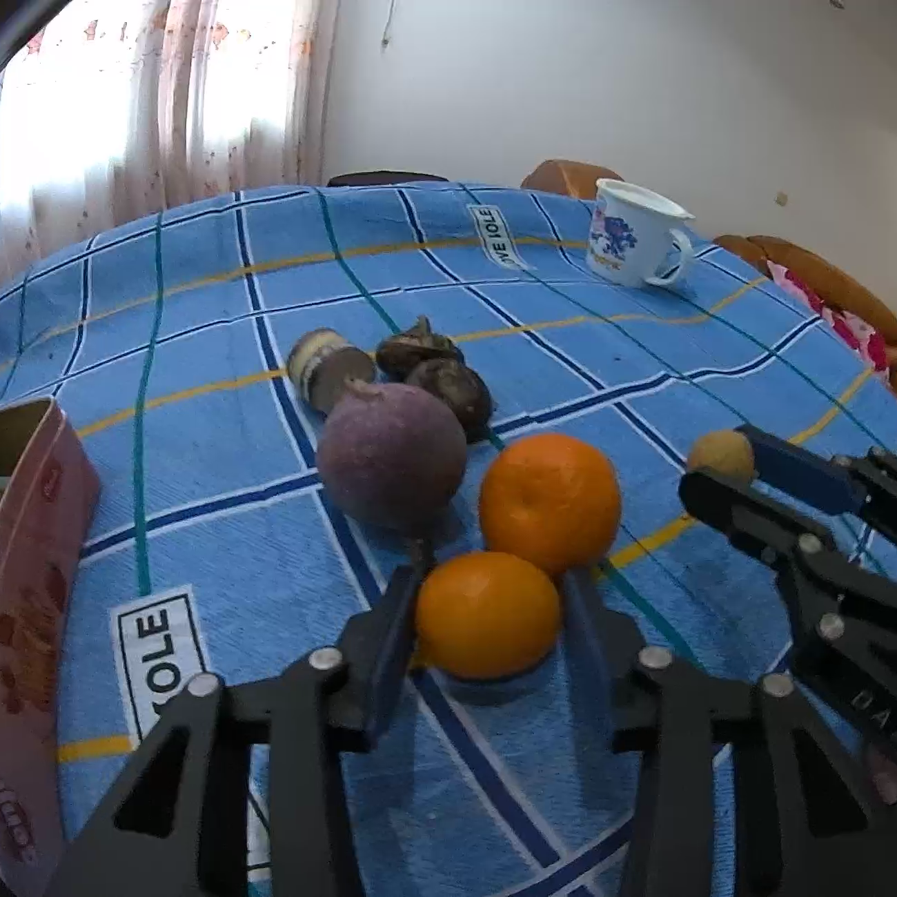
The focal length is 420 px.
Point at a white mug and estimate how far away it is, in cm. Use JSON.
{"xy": [634, 232], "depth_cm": 33.9}
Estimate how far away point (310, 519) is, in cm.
14.2
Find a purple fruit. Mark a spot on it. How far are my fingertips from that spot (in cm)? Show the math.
Where the fingertips would meet: at (489, 581), depth ≈ 13.1 cm
Purple fruit: at (392, 450), depth ≈ 11.8 cm
Forward = object depth − fingertip depth = 11.8 − 13.1 = -1.3 cm
Right of the fingertips ≈ -2.7 cm
Down from the fingertips ≈ -4.1 cm
Straight-line distance = √(forward² + right² + down²) = √((-1.3)² + (-2.7)² + (-4.1)²) = 5.1 cm
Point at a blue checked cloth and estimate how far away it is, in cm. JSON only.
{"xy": [485, 792], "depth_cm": 8.8}
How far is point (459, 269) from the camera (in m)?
0.33
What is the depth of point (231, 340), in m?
0.21
